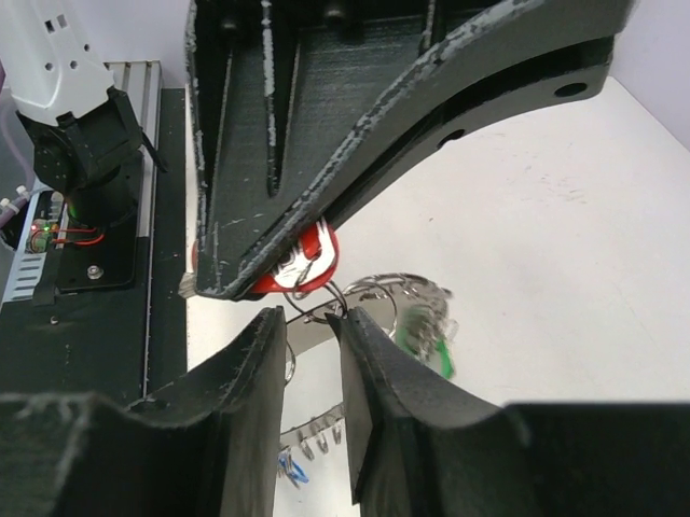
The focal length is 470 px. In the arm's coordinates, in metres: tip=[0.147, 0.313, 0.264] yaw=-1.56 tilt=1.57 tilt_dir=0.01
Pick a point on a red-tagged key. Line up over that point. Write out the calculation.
Red-tagged key: at (300, 265)
Spot straight below the gripper: (312, 318)
Offset right in the picture: about -0.005 m
Offset up in the picture: about 0.001 m
Picture right, in the arm's axes = (cos(yaw), sin(yaw)) = (cos(-1.56), sin(-1.56)) = (0.011, -1.000)
Picture up, in the arm's axes = (-sin(yaw), cos(yaw)) = (1.000, 0.011)
Move = offset right * picture right + offset up * picture up = -0.005 * (0.011, -1.000) + 0.001 * (1.000, 0.011) = (0.001, 0.005) m
Target = tip + move = (0.147, 0.313) + (0.001, 0.005) = (0.148, 0.318) m
Distance to move = sqrt(0.001^2 + 0.005^2) = 0.005 m
Lined up before moving (within 0.02 m)? 0.005 < 0.02, so yes
